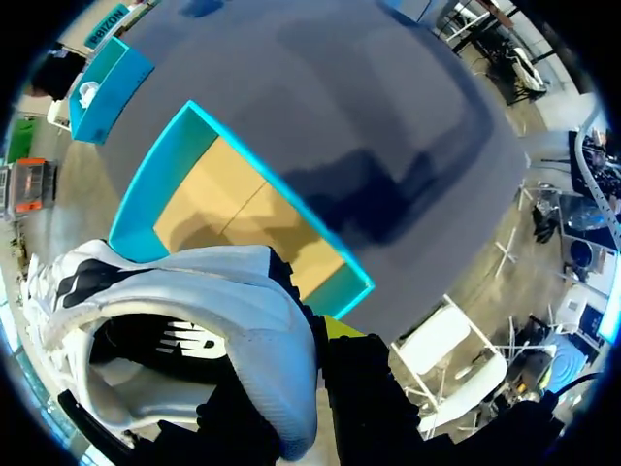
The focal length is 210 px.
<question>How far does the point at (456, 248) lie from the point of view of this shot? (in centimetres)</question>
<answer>38.1 centimetres</answer>
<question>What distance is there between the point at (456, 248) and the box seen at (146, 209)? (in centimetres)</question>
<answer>67.0 centimetres</answer>
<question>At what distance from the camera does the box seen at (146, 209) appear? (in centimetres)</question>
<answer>31.2 centimetres</answer>
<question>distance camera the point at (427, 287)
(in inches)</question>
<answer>15.6 inches</answer>
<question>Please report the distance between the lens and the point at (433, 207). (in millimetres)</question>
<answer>368 millimetres</answer>
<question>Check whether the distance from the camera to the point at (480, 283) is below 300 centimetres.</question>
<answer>Yes</answer>
